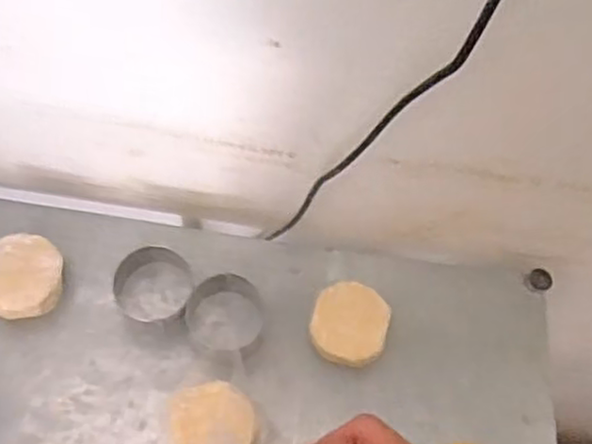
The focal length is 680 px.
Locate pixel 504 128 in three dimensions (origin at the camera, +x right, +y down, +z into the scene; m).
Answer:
(0.181, -0.081, 0.596)

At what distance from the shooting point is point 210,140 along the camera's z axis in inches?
25.91

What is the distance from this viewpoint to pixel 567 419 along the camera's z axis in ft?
4.658

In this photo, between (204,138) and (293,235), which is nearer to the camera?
(204,138)

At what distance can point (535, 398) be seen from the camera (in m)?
0.702

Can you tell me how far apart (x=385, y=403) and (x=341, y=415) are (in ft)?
0.154

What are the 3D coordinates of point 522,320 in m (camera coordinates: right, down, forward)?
(0.238, 0.103, 0.732)

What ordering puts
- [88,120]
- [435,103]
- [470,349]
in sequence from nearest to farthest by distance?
[435,103] < [88,120] < [470,349]

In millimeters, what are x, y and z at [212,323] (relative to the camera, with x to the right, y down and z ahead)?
(-91, 110, 734)

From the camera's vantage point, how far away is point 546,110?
576 millimetres

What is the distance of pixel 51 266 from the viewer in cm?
69.3

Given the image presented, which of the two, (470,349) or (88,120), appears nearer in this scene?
(88,120)

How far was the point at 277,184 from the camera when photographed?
69.5 centimetres

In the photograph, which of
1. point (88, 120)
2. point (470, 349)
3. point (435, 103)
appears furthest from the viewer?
point (470, 349)

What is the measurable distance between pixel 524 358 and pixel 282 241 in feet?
0.923

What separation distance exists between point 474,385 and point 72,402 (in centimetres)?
40.9

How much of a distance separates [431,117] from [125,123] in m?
0.290

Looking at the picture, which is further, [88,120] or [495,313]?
[495,313]

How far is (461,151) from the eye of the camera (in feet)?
2.025

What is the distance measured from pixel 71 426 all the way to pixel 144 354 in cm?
9.8

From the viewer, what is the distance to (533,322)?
0.731 meters

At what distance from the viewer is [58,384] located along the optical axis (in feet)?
2.242

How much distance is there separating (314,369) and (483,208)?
23.9cm
